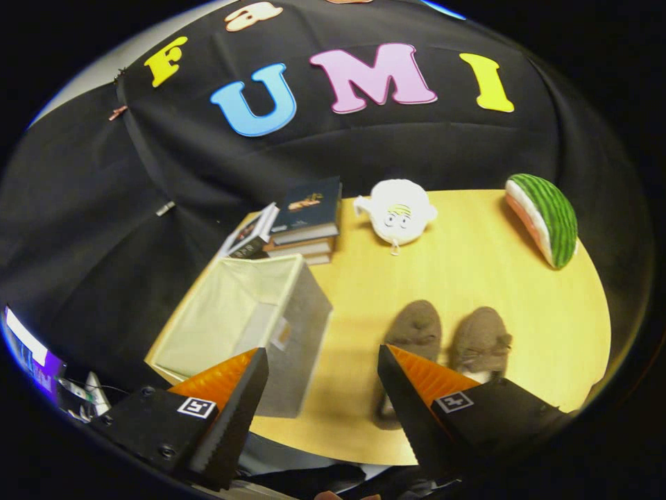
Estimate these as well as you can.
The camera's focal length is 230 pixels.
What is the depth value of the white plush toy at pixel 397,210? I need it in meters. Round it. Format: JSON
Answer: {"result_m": 0.47}
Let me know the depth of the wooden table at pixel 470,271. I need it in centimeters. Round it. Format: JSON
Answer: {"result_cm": 39}
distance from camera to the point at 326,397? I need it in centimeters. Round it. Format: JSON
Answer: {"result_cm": 29}
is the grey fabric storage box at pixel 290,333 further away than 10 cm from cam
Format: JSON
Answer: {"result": true}
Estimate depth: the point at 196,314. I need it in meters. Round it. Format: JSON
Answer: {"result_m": 0.34}
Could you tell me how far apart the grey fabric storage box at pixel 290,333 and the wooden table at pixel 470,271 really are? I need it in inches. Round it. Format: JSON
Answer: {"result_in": 14}
